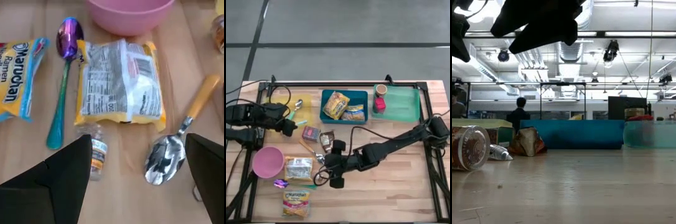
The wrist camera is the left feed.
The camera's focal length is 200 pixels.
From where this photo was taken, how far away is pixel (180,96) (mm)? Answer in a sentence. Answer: That's 286mm.
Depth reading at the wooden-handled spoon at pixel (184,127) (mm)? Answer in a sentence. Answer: The camera is 255mm from the wooden-handled spoon at pixel (184,127).
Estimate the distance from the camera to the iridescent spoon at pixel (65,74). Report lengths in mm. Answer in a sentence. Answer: That's 299mm.
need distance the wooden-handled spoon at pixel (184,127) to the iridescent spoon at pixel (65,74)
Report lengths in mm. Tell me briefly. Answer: Around 183mm, point to point.
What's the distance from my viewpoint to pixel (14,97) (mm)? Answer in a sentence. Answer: Pixel (14,97) sits about 230mm away.
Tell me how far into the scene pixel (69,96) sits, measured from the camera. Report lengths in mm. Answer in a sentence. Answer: It's roughly 286mm from the lens.
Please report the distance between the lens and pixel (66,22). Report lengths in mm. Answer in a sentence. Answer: Its depth is about 307mm.
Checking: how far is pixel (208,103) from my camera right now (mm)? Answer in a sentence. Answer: The camera is 281mm from pixel (208,103).
